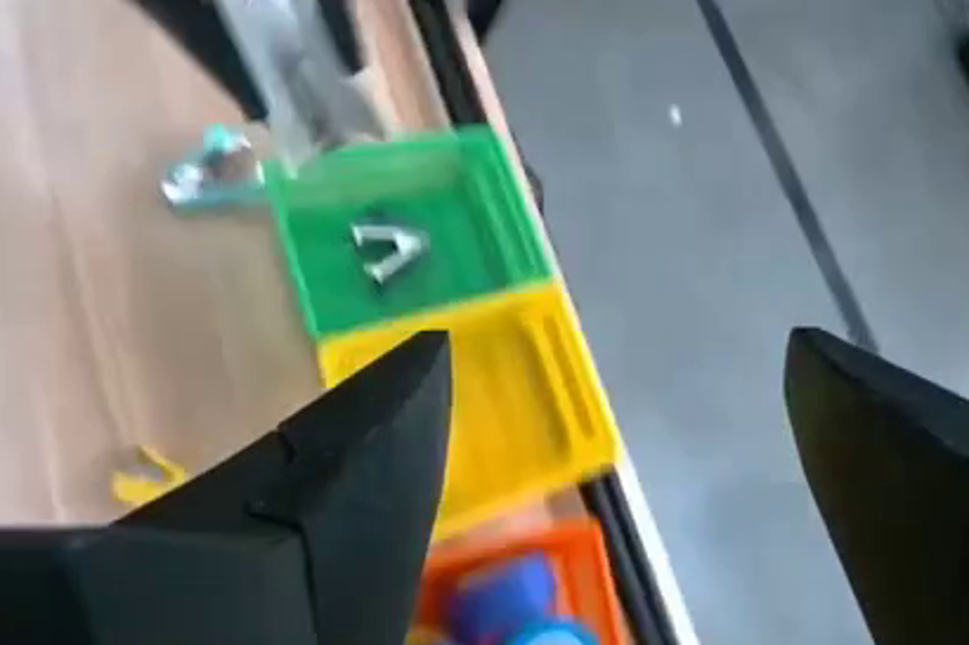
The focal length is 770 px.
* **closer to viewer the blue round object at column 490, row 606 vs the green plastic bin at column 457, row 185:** blue round object
